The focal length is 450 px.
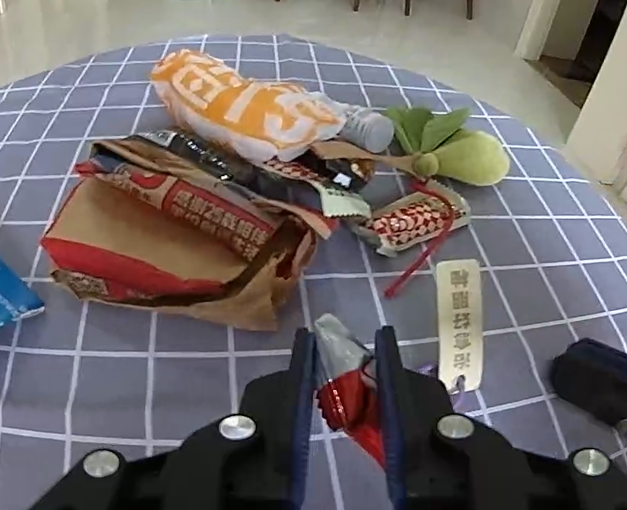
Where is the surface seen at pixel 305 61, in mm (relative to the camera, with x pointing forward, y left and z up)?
(350, 8, 162)

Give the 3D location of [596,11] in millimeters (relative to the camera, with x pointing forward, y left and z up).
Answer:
(2198, -1886, 1621)

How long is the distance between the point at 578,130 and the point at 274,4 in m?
1.871

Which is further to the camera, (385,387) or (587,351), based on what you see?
(587,351)

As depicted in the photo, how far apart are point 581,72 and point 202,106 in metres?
2.983

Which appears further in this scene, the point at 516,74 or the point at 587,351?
the point at 516,74

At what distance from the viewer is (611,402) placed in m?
0.143

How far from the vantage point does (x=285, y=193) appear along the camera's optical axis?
186 millimetres

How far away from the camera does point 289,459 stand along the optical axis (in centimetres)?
7.6

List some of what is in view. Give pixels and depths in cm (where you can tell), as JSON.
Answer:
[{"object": "red patterned wrapper", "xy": [409, 221], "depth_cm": 21.5}, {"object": "green plush vegetable", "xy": [464, 154], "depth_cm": 24.9}, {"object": "brown paper bag", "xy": [178, 245], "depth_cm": 16.4}, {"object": "small clear bottle", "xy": [366, 127]}, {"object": "orange-white bag", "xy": [251, 107], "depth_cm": 19.3}, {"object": "grey-blue checked cloth", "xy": [519, 253], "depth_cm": 22.7}]

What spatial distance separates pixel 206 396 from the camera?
15.9 cm

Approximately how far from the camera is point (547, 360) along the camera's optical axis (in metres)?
0.182

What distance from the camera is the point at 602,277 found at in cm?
22.1

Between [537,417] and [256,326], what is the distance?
0.124 m

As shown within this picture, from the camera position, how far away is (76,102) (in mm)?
278

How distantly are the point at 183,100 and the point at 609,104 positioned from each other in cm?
177.6

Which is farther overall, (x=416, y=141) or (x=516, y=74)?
(x=516, y=74)

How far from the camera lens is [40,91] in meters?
0.285
